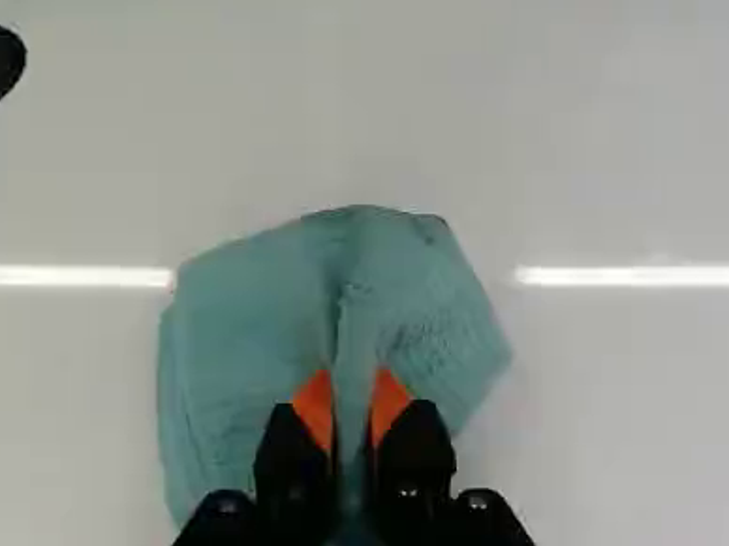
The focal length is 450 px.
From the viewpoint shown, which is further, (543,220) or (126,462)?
(543,220)

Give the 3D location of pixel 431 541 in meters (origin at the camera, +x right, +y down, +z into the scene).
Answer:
(0.017, 0.068, 0.108)

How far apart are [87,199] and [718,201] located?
40.6cm

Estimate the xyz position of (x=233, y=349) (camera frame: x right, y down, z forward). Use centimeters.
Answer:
(-5.3, 3.1, 17.8)

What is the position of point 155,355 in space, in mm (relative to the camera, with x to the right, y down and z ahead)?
(-118, 46, 244)

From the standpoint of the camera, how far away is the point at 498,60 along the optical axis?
1.128 ft

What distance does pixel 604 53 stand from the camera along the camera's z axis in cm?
35.0

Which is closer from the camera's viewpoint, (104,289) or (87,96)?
(104,289)

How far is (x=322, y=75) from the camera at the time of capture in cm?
33.3

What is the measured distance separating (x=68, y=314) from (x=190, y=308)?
11.9cm

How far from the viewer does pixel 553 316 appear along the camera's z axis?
0.265 metres

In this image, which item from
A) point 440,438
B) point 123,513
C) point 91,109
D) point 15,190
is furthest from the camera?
point 91,109

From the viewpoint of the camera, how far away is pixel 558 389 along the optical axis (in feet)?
0.810

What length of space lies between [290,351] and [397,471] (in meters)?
0.069

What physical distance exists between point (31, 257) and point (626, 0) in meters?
0.466

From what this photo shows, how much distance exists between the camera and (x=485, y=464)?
0.229 metres

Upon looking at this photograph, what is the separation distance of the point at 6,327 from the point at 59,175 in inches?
4.14

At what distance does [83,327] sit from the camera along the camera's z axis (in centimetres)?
24.9

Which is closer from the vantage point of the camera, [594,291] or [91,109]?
[594,291]

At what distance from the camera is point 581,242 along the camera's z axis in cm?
28.6

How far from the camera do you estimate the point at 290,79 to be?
331 millimetres

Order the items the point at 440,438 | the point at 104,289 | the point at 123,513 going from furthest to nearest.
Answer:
the point at 104,289
the point at 123,513
the point at 440,438

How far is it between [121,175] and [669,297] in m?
0.350
